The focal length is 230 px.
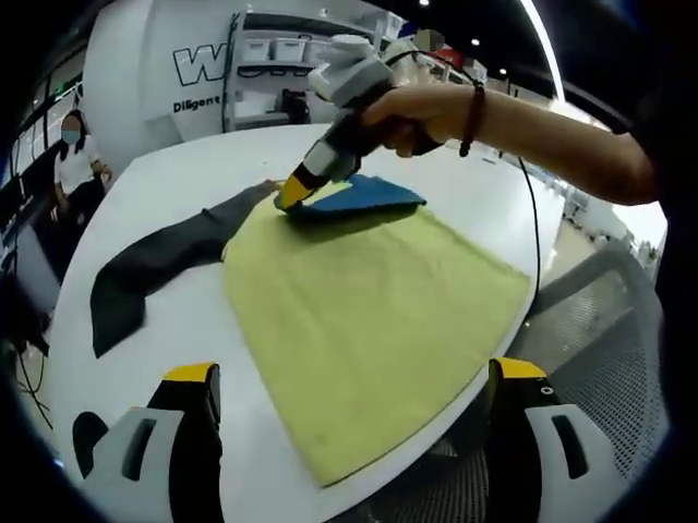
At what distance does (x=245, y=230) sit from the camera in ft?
0.94

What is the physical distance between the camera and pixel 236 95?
1.56m

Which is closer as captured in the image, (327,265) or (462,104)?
(462,104)

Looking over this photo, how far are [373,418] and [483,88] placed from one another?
282 mm

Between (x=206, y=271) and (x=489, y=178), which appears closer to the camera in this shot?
(x=206, y=271)

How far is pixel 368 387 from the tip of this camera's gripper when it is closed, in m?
0.06

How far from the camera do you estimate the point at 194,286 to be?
0.677 ft

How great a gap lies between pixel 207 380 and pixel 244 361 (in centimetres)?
9.6

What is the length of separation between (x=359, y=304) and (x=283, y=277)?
8.4 centimetres

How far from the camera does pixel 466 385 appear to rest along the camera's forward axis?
0.551 ft

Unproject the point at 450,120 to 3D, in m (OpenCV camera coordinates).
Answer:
(0.082, -0.121, 0.159)

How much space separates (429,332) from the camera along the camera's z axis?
0.681ft

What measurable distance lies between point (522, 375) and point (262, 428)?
0.16m

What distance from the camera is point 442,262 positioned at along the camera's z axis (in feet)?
0.97

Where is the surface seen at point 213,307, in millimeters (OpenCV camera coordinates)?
(-138, 45, 192)

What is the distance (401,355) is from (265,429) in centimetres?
12.7

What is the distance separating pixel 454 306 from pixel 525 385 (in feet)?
0.59

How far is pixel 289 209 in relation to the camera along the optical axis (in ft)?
0.90

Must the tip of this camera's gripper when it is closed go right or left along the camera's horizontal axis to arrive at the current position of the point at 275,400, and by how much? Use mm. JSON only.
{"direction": "left", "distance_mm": 56}

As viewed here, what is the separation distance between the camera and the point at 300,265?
0.829 ft

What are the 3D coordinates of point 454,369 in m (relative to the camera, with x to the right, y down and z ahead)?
(0.090, 0.097, 0.179)

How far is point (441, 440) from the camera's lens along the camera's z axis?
0.426 feet

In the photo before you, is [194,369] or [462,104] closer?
[194,369]

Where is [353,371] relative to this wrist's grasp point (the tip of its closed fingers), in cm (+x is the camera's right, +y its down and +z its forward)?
(0.2, 3.7, 4.7)

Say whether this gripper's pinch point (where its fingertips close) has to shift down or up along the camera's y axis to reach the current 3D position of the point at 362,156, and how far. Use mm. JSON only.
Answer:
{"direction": "up", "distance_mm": 155}

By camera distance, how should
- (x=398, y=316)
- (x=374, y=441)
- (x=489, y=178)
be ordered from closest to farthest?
(x=374, y=441), (x=398, y=316), (x=489, y=178)

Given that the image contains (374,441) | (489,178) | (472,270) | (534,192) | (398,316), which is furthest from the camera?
(534,192)
